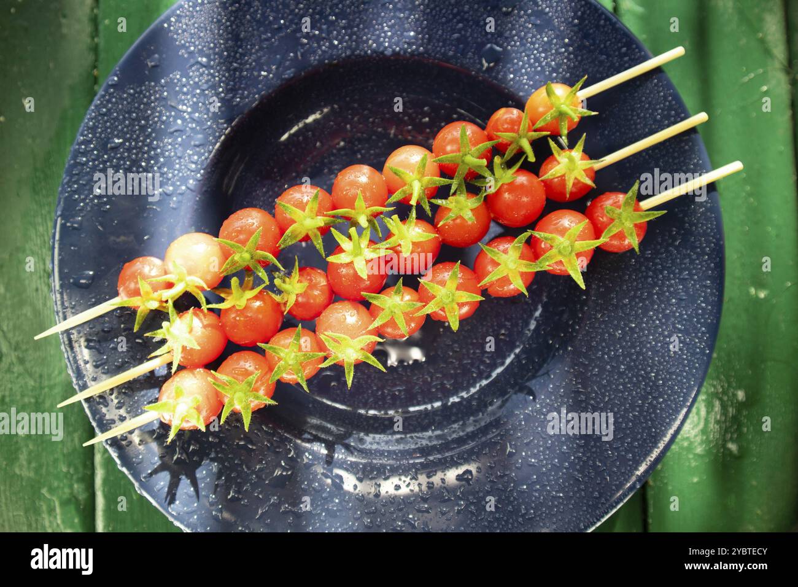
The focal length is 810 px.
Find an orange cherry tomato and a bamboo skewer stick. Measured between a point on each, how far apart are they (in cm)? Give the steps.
Orange cherry tomato: at (606, 220), depth ~ 33.4 cm
Bamboo skewer stick: at (120, 379), depth ~ 32.9 cm
Offset in the image plane ~ 21.1 cm
Depth offset = 33.4 - 32.9 = 0.5 cm
Total distance = sqrt(offset in the image plane**2 + depth offset**2) = sqrt(21.1**2 + 0.5**2) = 21.1 cm
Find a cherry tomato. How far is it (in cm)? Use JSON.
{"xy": [190, 392], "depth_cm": 32.4}
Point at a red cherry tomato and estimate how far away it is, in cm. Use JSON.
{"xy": [560, 230], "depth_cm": 33.0}
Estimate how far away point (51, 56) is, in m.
0.392
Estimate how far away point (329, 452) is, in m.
0.360
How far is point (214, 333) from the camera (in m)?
0.331
